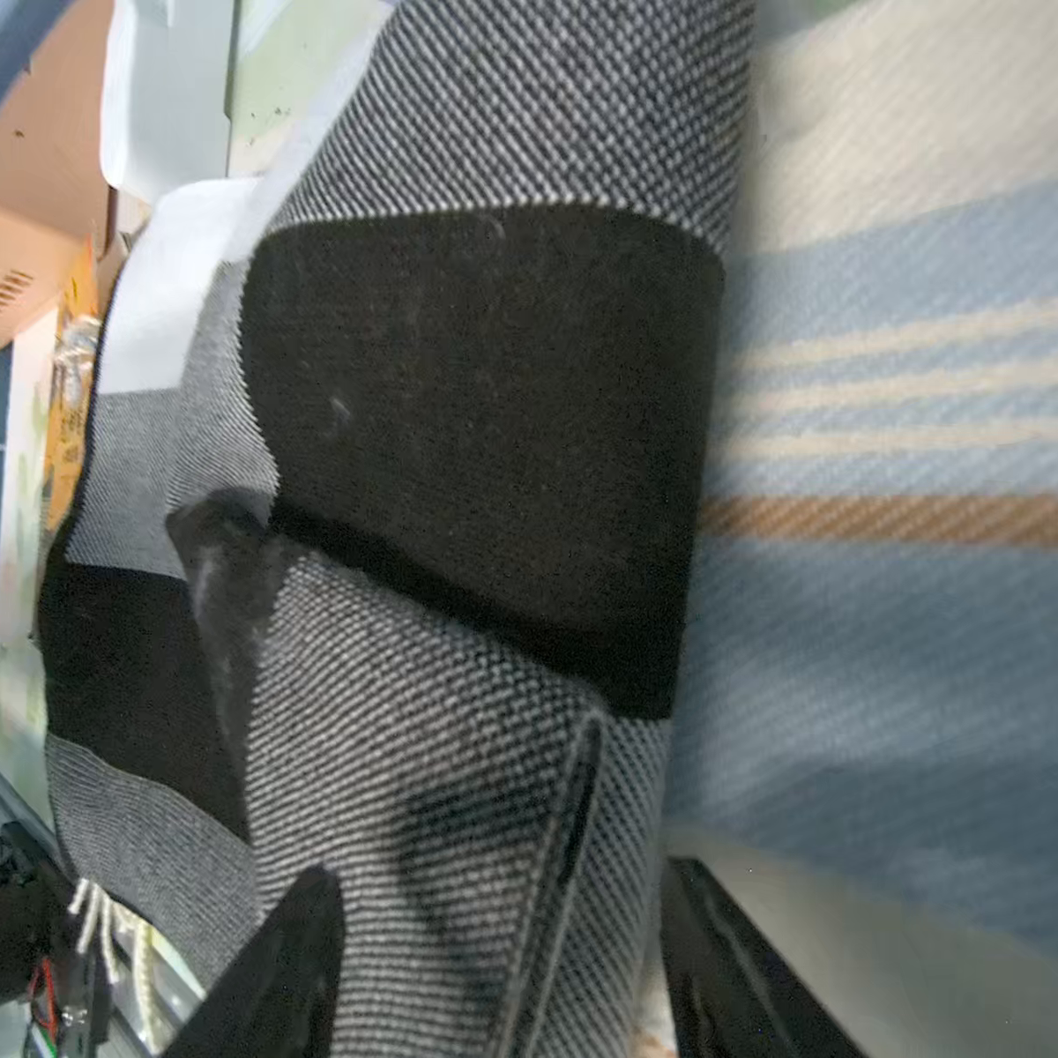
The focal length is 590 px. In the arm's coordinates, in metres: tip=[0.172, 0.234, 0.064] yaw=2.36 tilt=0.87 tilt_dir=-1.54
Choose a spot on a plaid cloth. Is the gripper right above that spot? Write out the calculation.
Plaid cloth: pixel (495, 406)
Spot straight below the gripper: (515, 874)
Error right in the picture ≈ -0.006 m
Error up in the picture ≈ 0.077 m
Picture right, in the arm's axes = (cos(yaw), sin(yaw)) = (cos(2.36), sin(2.36)) = (-0.710, 0.704)
Picture up, in the arm's axes = (-sin(yaw), cos(yaw)) = (-0.704, -0.710)
Move = error right × picture right + error up × picture up = -0.006 × (-0.710, 0.704) + 0.077 × (-0.704, -0.710) = (-0.050, -0.059) m
Target = tip + move = (0.172, 0.234) + (-0.050, -0.059) = (0.122, 0.175) m
Length of the move = √((-0.050)² + (-0.059)²) = 0.077 m
Lined up (within 0.02 m)? 0.077 ≥ 0.02, so no
